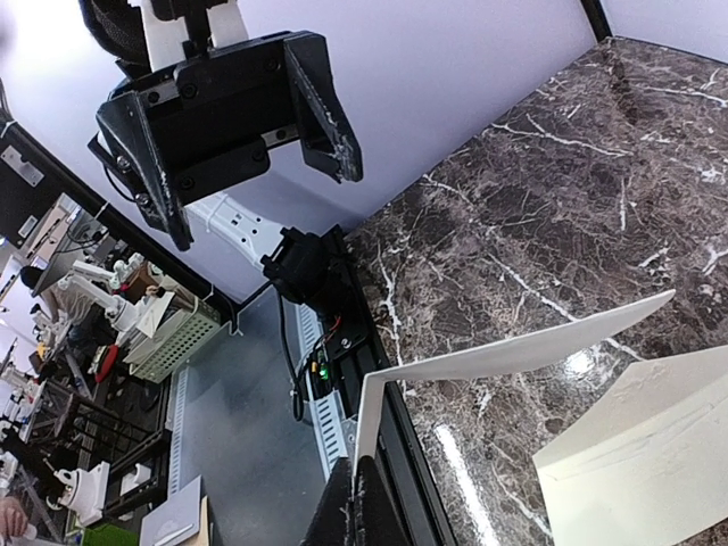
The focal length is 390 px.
depth to the spot at <338, 65> (cm): 58.6
distant one of the spot at <576, 411>, the spot at <57, 526>: spot at <57, 526>
camera range to the spot at <80, 421> (cm): 247.5
the spot at <484, 334> distance from lens (cm): 41.5
